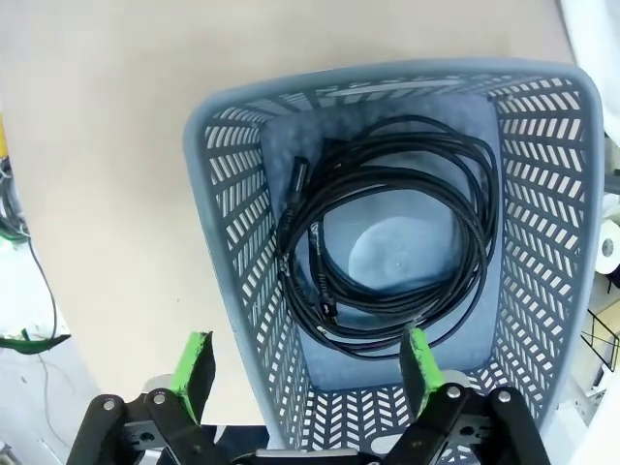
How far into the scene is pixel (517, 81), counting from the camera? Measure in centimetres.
~16.7 centimetres

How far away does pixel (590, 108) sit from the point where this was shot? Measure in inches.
~5.4 inches

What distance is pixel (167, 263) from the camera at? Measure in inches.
~12.5 inches

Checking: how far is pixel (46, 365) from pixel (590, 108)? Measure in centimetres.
~242.5 centimetres

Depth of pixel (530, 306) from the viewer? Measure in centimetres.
~24.8 centimetres

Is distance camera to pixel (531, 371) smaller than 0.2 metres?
no

